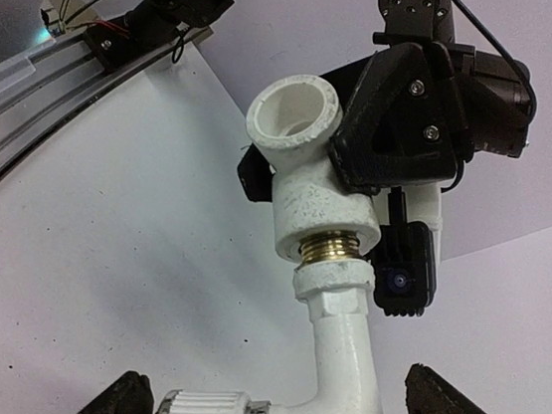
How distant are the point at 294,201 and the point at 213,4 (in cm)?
37.1

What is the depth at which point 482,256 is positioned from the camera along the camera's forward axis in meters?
0.768

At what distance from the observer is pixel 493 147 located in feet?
0.694

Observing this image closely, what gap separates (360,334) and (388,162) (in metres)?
0.059

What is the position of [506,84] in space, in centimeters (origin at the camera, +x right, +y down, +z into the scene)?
(15.9, -8.7, 19.1)

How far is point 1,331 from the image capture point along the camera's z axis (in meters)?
0.203

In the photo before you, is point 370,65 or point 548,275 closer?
point 370,65

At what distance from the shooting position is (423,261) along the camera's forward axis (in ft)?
0.570

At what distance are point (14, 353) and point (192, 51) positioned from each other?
55.5 cm

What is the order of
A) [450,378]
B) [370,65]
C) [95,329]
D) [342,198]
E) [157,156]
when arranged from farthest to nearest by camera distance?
[450,378] > [157,156] > [95,329] > [370,65] > [342,198]

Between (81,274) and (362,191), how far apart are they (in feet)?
0.949

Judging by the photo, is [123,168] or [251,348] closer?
[123,168]

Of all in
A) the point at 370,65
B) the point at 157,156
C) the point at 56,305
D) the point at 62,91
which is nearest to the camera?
the point at 370,65

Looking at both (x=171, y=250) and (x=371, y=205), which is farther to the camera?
(x=171, y=250)

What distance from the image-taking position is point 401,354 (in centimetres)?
70.1

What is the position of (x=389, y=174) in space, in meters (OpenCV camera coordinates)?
(0.040, -0.011, 0.115)

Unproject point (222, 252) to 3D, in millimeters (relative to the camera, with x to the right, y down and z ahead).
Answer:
(-77, 64, 483)

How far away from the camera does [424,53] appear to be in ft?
0.465

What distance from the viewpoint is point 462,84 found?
0.630 feet

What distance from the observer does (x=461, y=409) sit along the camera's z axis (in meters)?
0.064

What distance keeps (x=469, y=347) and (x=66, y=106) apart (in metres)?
0.823

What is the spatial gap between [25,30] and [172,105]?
24.7 centimetres

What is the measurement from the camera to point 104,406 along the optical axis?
0.223 feet
